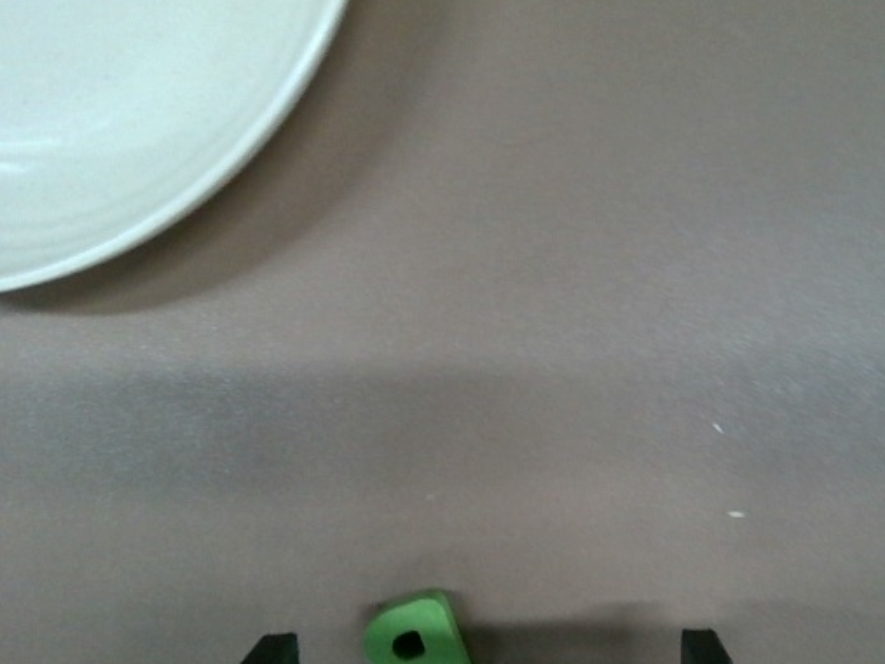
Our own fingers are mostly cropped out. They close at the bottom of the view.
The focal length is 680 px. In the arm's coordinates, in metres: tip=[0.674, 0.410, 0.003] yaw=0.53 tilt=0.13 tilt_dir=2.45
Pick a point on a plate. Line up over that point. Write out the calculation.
Plate: at (124, 95)
Spot straight below the gripper: (492, 637)
Offset right in the image ≈ -0.088 m
Offset up in the image ≈ 0.136 m
Image right, in the arm's axes = (cos(yaw), sin(yaw)) = (cos(0.53), sin(0.53)) = (0.863, 0.506)
Image up, in the arm's axes = (-sin(yaw), cos(yaw)) = (-0.506, 0.863)
Move = offset right * image right + offset up * image up = -0.088 * (0.863, 0.506) + 0.136 * (-0.506, 0.863) = (-0.145, 0.073) m
Goal = tip + move = (0.674, 0.410) + (-0.145, 0.073) = (0.529, 0.483) m
Length of the move = sqrt((-0.145)^2 + 0.073^2) = 0.162 m
Already lined up (within 0.02 m)? 0.162 >= 0.02, so no
